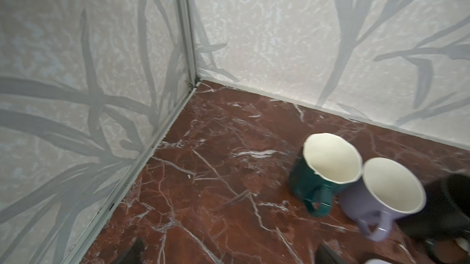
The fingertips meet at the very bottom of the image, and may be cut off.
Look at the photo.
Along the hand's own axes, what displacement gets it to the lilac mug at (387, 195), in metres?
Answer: In the gripper's own frame, the offset from the fingertips to the lilac mug at (387, 195) is 0.279 m right, 0.111 m down and 0.183 m forward.
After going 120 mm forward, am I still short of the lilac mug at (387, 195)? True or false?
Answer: True
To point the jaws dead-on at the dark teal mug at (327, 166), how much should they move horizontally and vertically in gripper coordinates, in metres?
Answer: The in-plane displacement from the gripper axis to the dark teal mug at (327, 166) amounts to 0.172 m right and 0.066 m down.
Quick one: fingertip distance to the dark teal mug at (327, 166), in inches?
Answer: Around 10.7 in to the dark teal mug at (327, 166).
